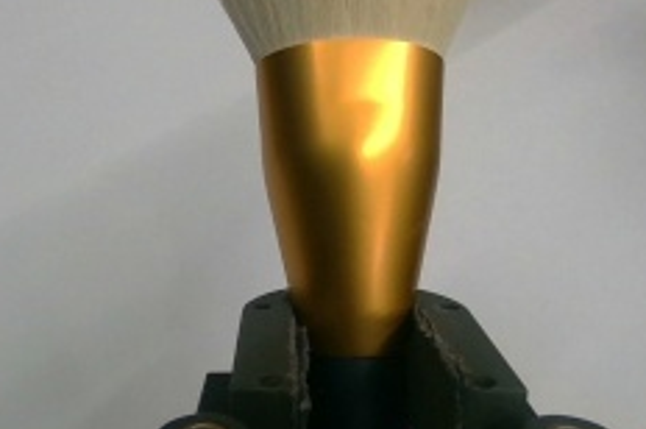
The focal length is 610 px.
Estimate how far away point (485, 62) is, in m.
0.319
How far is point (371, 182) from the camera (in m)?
0.077
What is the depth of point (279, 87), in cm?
7.8
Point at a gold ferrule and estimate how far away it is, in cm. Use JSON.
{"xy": [349, 90], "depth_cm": 7.6}
